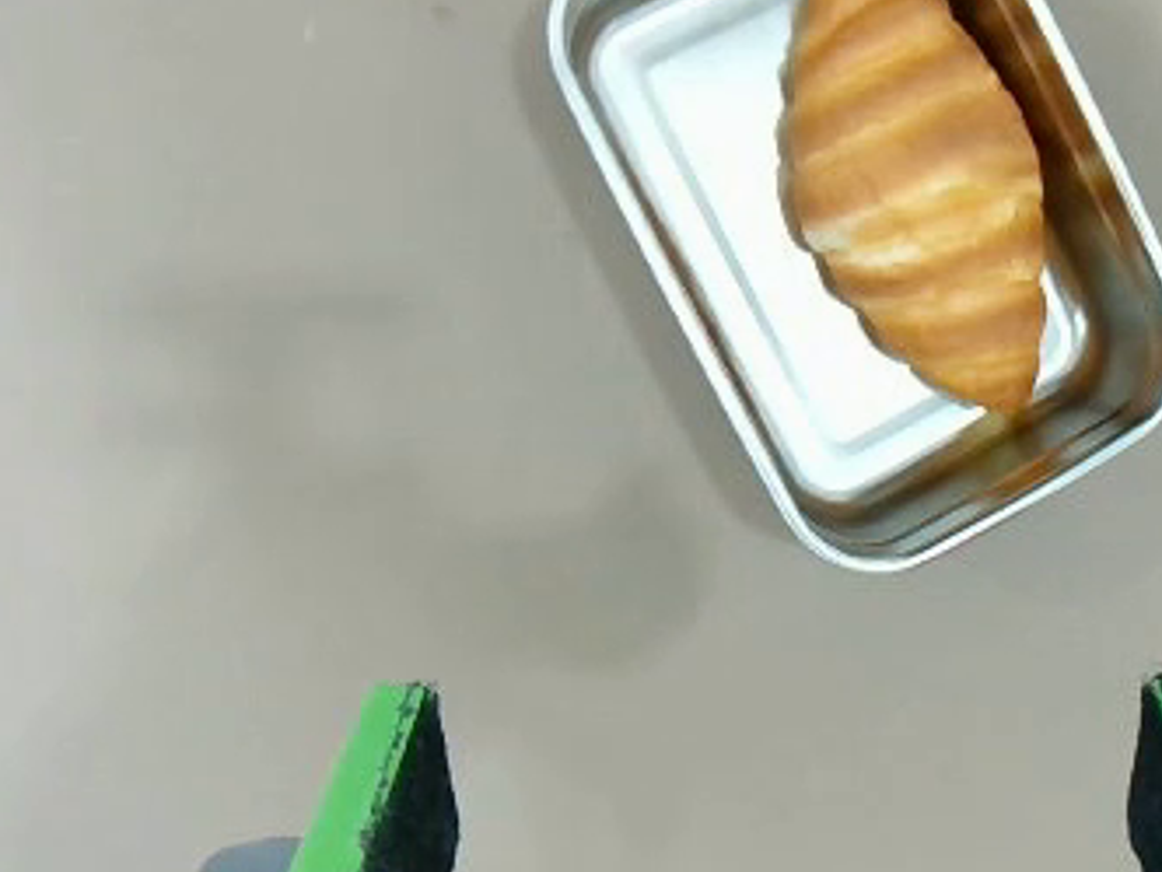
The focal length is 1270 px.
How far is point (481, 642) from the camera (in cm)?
37.2
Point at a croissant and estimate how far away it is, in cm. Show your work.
Position in the image: (911, 166)
Endpoints: (800, 10), (1039, 368)
Apparent span = √((1039 - 800)² + (368 - 10)²) = 430 px
Real span ≈ 12.4 cm
Depth = focal length · real span / apparent span = 1270 · 12.4 / 430 = 36.6 cm
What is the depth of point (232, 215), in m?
0.35
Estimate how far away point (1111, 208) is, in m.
0.34
